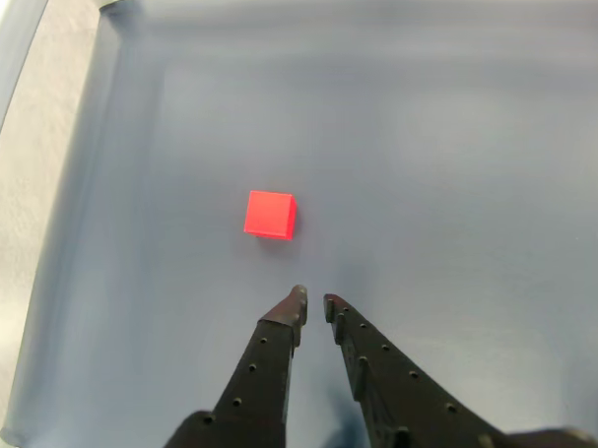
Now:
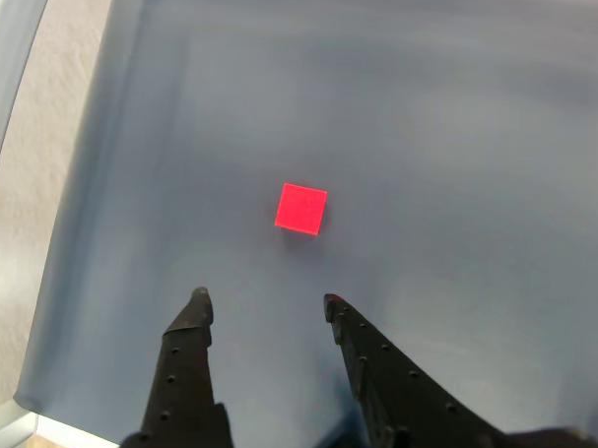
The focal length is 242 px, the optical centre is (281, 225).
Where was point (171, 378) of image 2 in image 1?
on the gripper
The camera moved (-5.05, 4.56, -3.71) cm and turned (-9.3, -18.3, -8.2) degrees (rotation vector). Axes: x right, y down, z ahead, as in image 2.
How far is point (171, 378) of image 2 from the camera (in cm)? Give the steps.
Same point in image 1: it moves with the camera, so can't triangulate
Depth ≈ 7.4 cm
